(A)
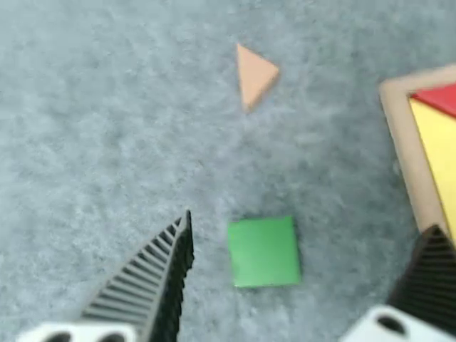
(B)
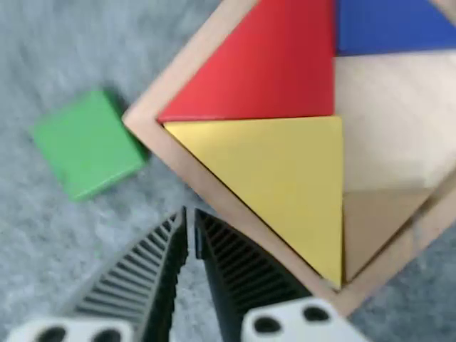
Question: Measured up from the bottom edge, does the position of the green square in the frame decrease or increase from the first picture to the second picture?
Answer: Increase

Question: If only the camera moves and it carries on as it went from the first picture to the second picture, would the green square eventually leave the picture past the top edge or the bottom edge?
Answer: The top edge

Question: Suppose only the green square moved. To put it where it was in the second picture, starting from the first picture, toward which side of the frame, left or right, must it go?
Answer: Left

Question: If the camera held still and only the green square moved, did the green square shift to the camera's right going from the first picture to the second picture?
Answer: No

